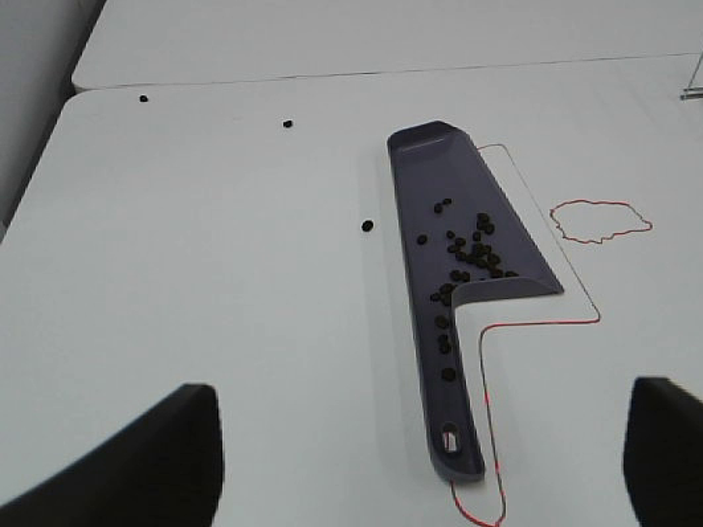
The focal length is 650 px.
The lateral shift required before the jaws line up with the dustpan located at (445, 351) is 0.020 meters right.
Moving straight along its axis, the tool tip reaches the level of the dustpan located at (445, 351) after 0.279 meters.
